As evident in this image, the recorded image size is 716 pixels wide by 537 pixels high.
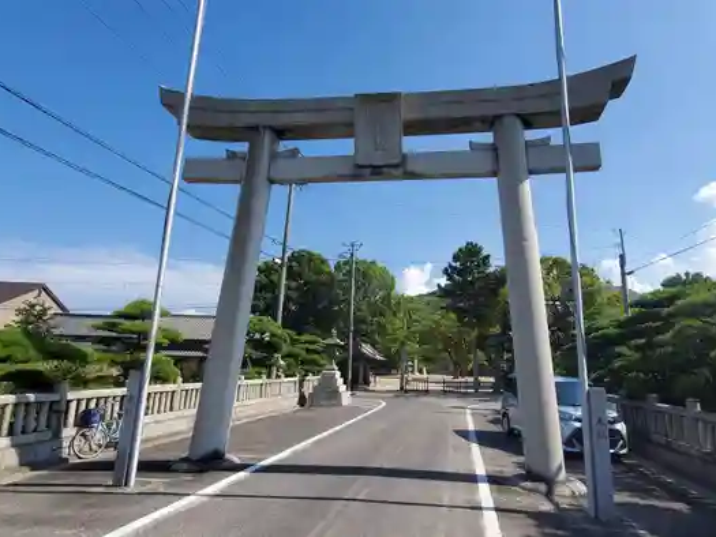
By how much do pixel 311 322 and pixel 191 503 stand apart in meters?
45.2

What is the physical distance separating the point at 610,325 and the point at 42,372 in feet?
51.5

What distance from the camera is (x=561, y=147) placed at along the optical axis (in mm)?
10668

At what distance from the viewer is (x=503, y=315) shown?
46791 millimetres

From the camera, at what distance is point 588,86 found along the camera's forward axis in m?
10.3

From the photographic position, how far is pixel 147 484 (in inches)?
339

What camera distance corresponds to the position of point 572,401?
45.7 ft

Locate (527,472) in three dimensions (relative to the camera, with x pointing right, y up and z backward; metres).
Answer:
(2.79, -3.35, -9.59)

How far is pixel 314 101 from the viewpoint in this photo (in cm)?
1150

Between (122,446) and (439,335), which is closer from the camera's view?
(122,446)

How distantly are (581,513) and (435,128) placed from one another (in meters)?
7.39

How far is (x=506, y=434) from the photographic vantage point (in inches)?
687

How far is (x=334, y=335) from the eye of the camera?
171 ft

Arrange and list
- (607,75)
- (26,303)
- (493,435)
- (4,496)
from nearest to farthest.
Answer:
(4,496), (607,75), (493,435), (26,303)

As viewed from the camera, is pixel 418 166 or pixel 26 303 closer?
pixel 418 166

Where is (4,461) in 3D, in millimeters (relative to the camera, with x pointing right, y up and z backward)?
(-5289, -2896, -9160)

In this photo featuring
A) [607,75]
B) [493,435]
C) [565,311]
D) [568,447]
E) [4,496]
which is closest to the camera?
[4,496]

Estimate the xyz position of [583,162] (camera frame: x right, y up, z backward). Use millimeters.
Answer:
(3976, 1868, -10226)

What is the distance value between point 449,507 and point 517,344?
3.33 metres

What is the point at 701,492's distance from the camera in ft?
29.4

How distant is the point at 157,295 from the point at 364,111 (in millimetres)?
5014

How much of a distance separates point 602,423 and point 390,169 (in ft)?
19.5

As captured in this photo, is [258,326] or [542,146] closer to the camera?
[542,146]
